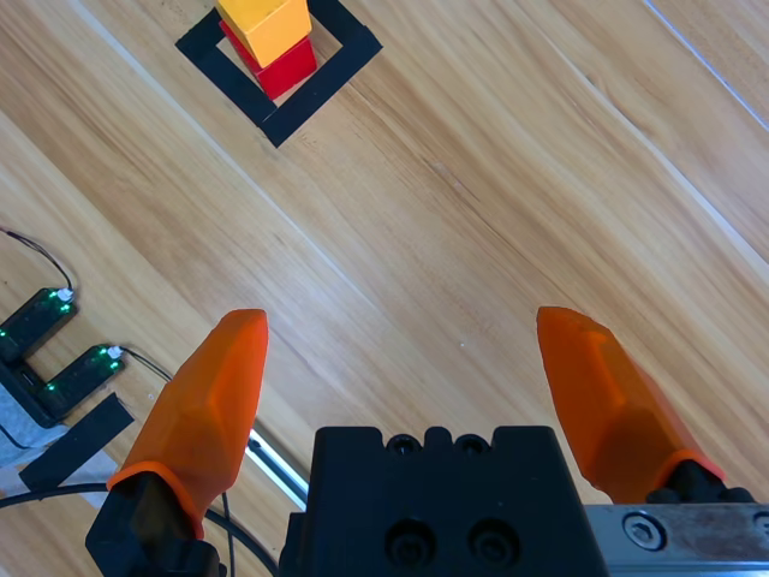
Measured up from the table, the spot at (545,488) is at 10.0 inches.
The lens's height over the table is 12.9 inches.
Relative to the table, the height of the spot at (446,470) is 9.9 inches.
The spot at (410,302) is 0.0 inches above the table.
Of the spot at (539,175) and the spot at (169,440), the spot at (169,440) is higher.
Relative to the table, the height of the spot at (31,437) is 0.7 inches.
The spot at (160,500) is 9.5 inches above the table.
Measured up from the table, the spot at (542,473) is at 9.9 inches.
